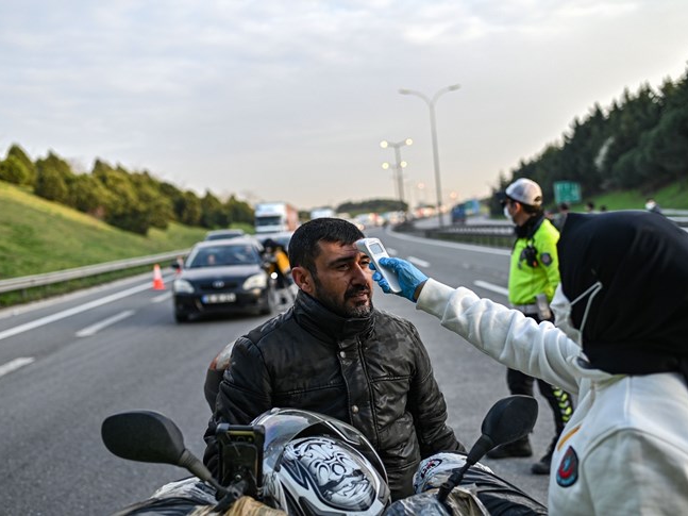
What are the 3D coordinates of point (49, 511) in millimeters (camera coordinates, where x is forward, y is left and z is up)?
(4830, 1873, -1610)

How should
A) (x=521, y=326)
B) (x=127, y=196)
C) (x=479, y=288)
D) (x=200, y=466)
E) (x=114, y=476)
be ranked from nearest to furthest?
(x=200, y=466) → (x=521, y=326) → (x=114, y=476) → (x=479, y=288) → (x=127, y=196)

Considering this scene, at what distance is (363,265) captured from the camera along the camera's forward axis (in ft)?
10.2

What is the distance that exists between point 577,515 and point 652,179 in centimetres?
7553

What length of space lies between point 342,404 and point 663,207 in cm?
5979

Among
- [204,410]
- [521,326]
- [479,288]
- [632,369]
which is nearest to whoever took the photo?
[632,369]

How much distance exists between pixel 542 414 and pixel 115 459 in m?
3.56

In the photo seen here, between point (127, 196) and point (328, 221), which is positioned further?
point (127, 196)

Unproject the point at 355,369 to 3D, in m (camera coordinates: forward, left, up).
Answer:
(2.93, -0.05, -0.43)

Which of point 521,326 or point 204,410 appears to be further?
point 204,410

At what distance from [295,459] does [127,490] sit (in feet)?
11.3

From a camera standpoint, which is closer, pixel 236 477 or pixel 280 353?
pixel 236 477

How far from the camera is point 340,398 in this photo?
289cm

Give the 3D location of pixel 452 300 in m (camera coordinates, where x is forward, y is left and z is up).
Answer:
(2.66, -0.38, -0.15)

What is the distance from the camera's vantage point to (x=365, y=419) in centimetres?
284

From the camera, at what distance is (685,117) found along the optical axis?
59455 millimetres

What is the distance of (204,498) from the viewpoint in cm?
225

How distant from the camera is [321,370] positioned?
2919 millimetres

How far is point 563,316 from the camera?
1.89 meters

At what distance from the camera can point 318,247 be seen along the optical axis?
314 cm

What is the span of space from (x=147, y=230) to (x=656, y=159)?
42.6 meters

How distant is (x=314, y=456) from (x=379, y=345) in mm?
949

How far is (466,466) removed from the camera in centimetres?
214
